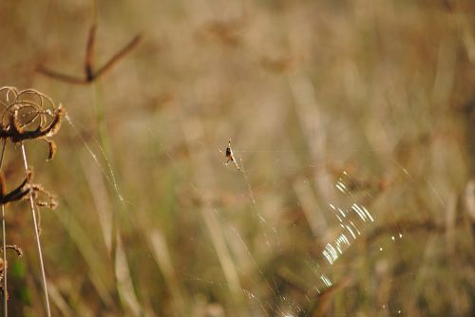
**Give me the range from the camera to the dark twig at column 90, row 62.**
49.6cm

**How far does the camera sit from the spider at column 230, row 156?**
45.0cm

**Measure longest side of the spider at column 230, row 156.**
1.9cm

